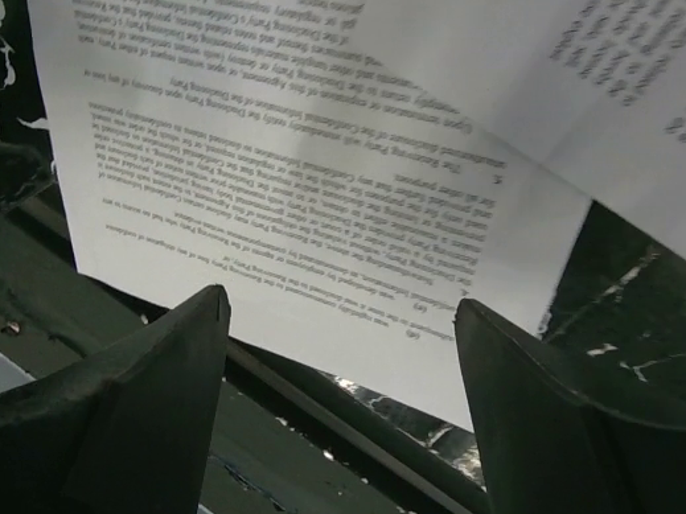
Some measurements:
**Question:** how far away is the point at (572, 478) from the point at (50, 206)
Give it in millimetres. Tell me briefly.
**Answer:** About 254 millimeters apart.

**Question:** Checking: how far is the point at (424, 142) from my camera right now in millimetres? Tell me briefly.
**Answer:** Around 158 millimeters.

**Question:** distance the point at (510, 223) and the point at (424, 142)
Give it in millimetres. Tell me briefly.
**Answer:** Approximately 37 millimeters.

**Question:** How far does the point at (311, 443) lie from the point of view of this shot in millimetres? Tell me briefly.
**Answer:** Roughly 256 millimeters from the viewpoint.

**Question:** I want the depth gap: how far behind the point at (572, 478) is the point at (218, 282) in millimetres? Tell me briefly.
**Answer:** It's 153 millimeters deeper.

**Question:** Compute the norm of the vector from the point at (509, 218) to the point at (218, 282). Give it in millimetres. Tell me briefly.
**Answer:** Approximately 127 millimeters.

